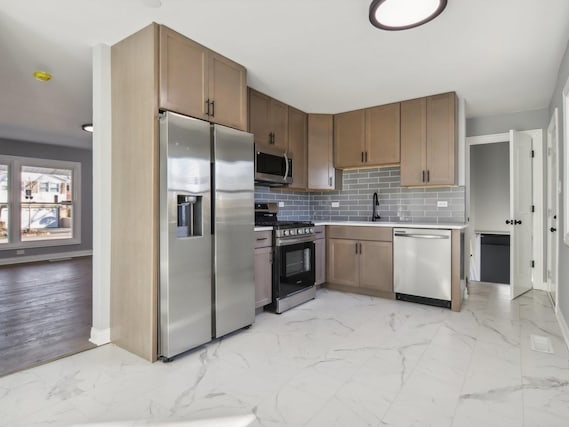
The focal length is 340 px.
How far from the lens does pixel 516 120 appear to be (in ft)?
14.9

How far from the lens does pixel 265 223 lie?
3615 mm

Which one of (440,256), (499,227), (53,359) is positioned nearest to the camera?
(53,359)

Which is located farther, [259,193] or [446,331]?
[259,193]

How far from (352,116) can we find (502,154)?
3.43 m

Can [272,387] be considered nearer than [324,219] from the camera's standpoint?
Yes

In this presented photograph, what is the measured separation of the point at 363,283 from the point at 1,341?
348 cm

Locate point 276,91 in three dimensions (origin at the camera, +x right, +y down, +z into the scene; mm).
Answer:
(-88, -1333, 3749)

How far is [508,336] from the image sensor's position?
2835 millimetres

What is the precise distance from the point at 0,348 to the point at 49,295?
1728 millimetres

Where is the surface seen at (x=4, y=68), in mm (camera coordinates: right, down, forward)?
(-2622, -1358, 3180)

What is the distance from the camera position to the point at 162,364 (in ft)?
7.63

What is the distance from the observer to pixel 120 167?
2601 millimetres

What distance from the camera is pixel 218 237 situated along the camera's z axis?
8.80 feet

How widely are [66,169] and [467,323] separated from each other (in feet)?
25.3

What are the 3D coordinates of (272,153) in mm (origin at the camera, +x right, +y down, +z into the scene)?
(-133, -663, 3792)

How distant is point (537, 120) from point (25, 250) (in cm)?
877

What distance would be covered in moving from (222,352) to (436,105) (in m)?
3.40

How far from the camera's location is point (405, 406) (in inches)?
72.2

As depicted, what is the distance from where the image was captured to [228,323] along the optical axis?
2.78 m

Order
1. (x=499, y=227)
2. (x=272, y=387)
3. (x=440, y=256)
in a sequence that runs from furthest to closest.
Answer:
1. (x=499, y=227)
2. (x=440, y=256)
3. (x=272, y=387)

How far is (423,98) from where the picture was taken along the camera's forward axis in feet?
13.0

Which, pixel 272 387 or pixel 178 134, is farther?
pixel 178 134
